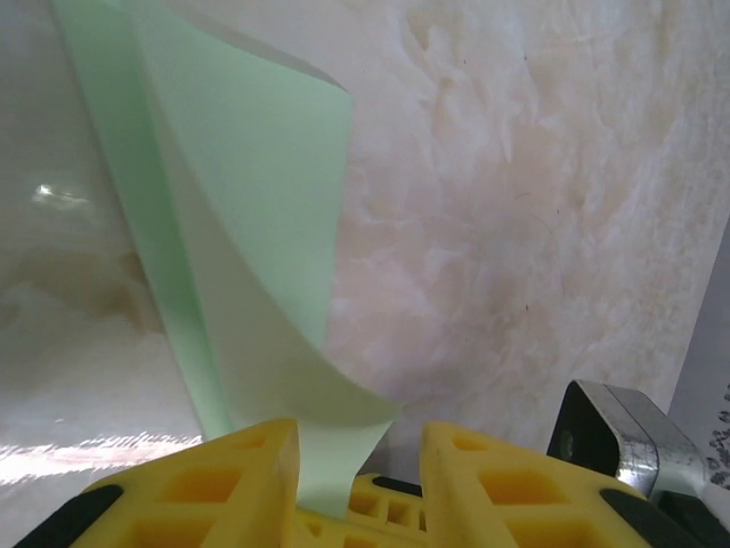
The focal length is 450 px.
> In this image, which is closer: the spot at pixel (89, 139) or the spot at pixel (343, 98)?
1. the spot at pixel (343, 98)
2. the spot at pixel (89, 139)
2. the spot at pixel (89, 139)
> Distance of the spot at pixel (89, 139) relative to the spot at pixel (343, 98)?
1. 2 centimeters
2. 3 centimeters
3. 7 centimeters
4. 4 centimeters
3. 7 centimeters
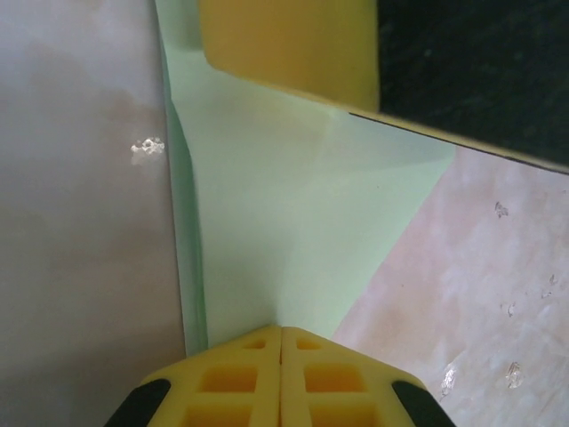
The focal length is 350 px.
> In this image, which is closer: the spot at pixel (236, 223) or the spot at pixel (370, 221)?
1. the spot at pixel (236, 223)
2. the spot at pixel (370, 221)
1. the spot at pixel (236, 223)
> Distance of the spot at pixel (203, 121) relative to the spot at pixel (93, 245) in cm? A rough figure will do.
3 centimeters
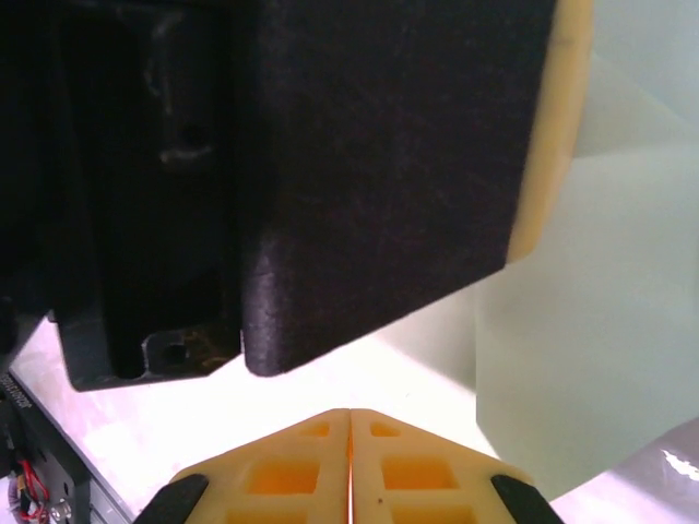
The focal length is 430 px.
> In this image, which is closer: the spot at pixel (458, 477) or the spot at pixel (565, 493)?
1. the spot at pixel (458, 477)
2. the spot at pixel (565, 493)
1. the spot at pixel (458, 477)
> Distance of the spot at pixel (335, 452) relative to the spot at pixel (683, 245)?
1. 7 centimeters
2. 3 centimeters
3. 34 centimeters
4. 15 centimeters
1. 7 centimeters
